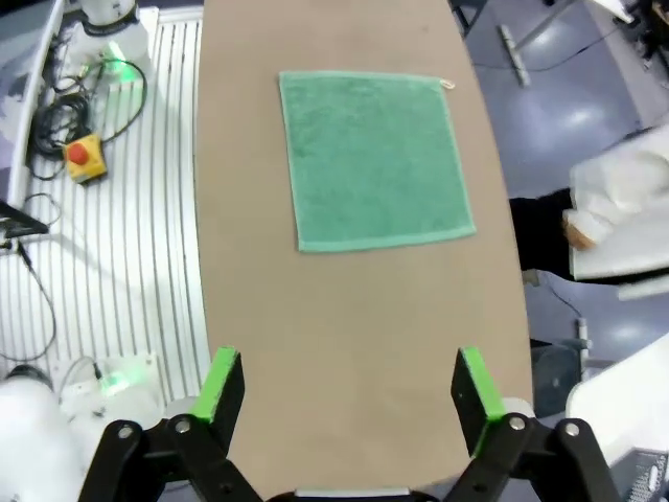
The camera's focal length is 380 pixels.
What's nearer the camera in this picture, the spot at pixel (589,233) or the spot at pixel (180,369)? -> The spot at pixel (180,369)
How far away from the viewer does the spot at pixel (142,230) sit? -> 67.8 centimetres
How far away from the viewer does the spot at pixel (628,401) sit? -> 76.4 centimetres
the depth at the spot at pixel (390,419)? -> 59.7 centimetres
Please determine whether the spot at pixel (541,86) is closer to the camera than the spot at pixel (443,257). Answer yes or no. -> No
